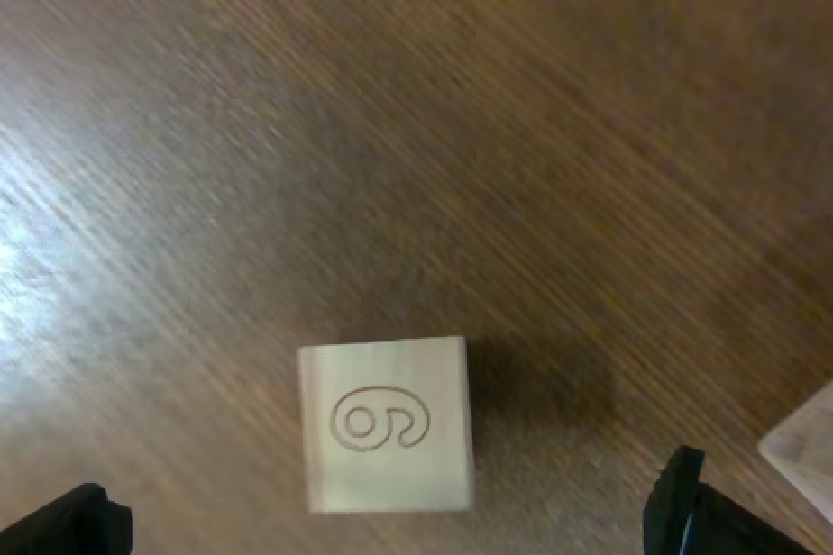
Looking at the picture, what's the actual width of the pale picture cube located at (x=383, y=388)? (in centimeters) 3.0 cm
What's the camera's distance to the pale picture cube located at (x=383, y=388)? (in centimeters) 10.6 cm
